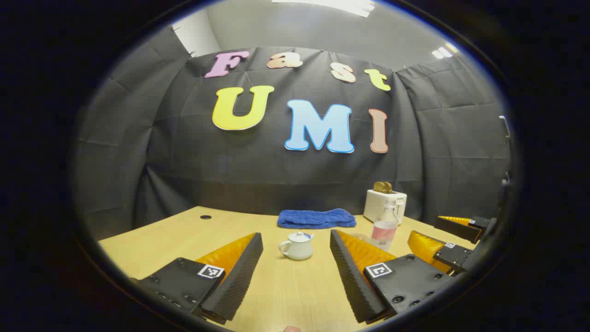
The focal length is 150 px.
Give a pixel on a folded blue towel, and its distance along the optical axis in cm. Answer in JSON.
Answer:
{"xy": [316, 218], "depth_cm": 66.7}

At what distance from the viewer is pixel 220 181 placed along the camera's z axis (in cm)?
74.1

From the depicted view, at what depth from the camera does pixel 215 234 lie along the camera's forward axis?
440 mm

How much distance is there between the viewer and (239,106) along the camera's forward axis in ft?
2.51

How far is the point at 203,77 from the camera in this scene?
2.522 feet

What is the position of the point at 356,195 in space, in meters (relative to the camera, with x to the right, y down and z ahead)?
(0.353, 0.171, 0.785)

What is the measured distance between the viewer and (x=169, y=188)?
2.292 feet

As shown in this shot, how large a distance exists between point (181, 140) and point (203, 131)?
6.92 inches

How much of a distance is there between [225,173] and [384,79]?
1.43 m

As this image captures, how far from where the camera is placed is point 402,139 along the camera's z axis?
79.2 centimetres

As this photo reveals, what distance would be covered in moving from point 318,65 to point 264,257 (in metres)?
1.27

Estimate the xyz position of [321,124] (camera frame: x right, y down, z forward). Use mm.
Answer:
(147, -287, 778)

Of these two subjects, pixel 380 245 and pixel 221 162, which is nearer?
pixel 380 245

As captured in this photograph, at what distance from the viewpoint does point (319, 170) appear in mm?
775

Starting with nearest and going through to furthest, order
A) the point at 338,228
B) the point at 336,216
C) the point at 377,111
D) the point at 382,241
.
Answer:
the point at 382,241, the point at 338,228, the point at 336,216, the point at 377,111

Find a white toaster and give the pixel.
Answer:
(385, 203)

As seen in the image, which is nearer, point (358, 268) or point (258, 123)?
point (358, 268)

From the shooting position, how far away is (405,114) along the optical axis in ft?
2.65

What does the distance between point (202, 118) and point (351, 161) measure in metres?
0.95

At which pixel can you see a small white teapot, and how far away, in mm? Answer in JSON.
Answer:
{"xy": [297, 246], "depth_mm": 353}
